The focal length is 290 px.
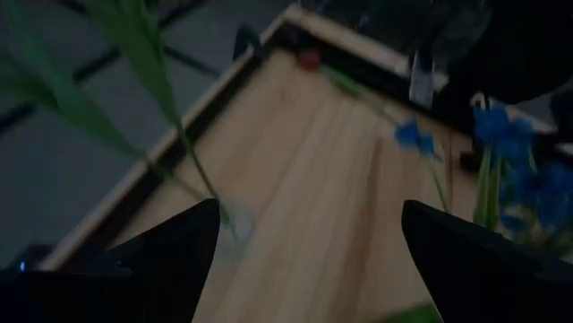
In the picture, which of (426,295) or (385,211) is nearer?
(426,295)

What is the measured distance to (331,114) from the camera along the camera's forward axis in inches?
20.18

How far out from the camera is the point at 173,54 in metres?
1.760

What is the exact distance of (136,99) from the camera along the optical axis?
1.479 metres

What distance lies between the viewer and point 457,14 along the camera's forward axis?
2471 millimetres

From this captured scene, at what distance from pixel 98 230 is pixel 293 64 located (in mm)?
432

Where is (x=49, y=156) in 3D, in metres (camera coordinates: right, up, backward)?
(-1.000, 0.033, -1.201)

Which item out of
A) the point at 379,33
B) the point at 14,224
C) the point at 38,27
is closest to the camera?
the point at 14,224

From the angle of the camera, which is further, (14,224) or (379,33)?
(379,33)

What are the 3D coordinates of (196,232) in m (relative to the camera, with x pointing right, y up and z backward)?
(-0.027, -0.020, -0.084)

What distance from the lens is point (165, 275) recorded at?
6.8 cm

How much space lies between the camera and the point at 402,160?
49.2 centimetres

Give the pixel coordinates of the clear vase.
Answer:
[235, 228]

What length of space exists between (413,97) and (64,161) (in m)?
1.350

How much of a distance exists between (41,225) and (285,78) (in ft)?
3.657

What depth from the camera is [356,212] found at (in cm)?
40.8

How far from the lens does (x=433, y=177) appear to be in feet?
1.595

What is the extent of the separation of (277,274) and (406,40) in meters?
2.785
